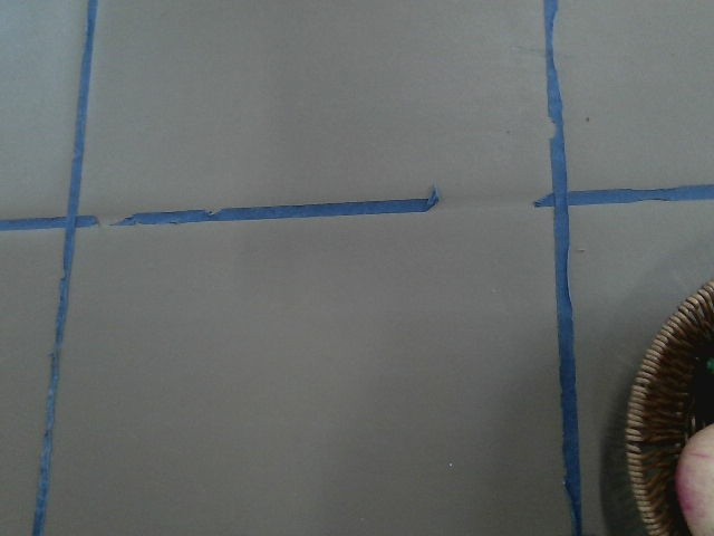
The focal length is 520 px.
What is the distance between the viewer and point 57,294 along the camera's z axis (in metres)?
0.43

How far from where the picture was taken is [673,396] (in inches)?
12.42

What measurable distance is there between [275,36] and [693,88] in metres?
0.32

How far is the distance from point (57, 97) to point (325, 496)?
416mm

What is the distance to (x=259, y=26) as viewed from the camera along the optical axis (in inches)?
17.22

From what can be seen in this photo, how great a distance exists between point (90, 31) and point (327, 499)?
45.5 cm

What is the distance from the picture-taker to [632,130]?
36.3 cm

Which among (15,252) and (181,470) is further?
(15,252)

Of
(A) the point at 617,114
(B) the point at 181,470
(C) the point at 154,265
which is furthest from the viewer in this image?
(C) the point at 154,265

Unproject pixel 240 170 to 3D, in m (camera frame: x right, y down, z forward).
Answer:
(-0.096, -0.078, 0.419)

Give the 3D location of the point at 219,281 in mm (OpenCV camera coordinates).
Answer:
(-110, 12, 407)

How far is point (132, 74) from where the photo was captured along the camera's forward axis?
45.5 centimetres

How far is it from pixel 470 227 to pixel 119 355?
11.54 inches

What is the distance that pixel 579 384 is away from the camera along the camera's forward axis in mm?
343

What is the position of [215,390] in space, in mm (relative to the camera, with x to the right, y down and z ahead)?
(-109, 95, 394)

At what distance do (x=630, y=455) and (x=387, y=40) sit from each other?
13.27 inches

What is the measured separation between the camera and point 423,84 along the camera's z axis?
39.9cm

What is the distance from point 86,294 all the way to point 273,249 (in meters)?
0.17

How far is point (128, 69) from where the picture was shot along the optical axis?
1.499 ft

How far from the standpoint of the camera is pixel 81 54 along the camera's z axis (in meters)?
0.47

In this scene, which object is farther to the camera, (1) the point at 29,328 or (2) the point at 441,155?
(1) the point at 29,328

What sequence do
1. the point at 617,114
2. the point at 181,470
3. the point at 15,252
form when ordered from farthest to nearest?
the point at 15,252 → the point at 181,470 → the point at 617,114
